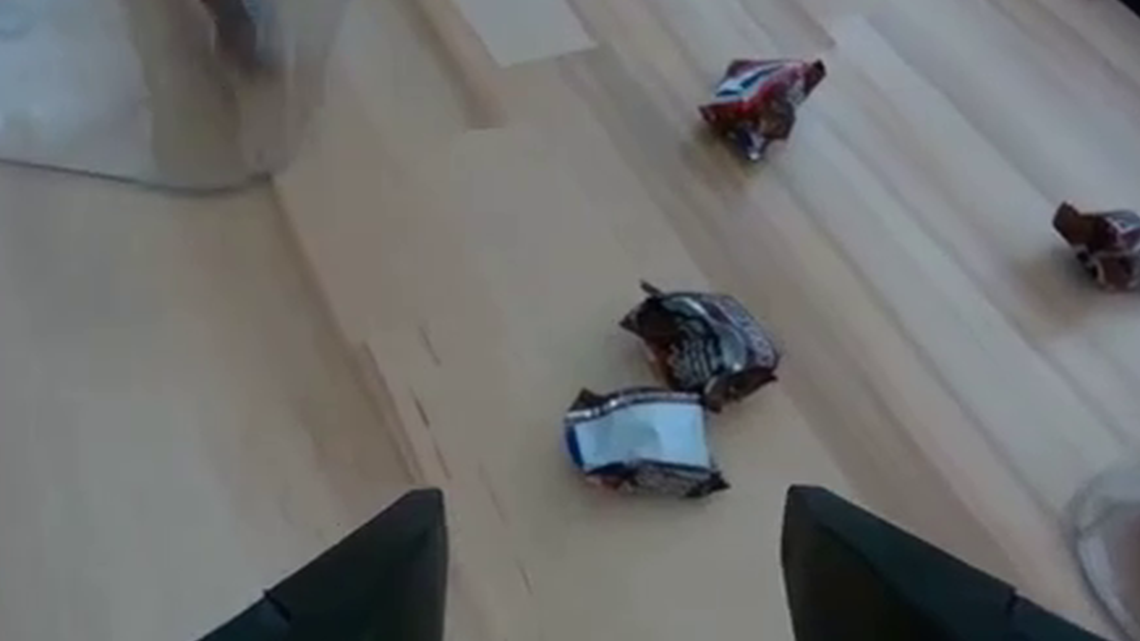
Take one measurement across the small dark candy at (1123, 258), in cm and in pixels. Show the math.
Physical size ≈ 2.5 cm
Opposite edges: (1120, 290), (1128, 212)
Size in the image = √((1128 − 1120)² + (290 − 212)²) = 78 px
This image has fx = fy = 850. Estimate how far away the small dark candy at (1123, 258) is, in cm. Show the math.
Depth = focal length × physical size / size in the image = 850 × 2.5 / 78 = 27.2 cm
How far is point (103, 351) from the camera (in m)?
0.230
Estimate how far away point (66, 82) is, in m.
0.279
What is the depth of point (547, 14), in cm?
32.7
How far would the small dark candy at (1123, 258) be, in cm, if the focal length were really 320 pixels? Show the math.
Depth = focal length × physical size / size in the image = 320 × 2.5 / 78 = 10.3 cm
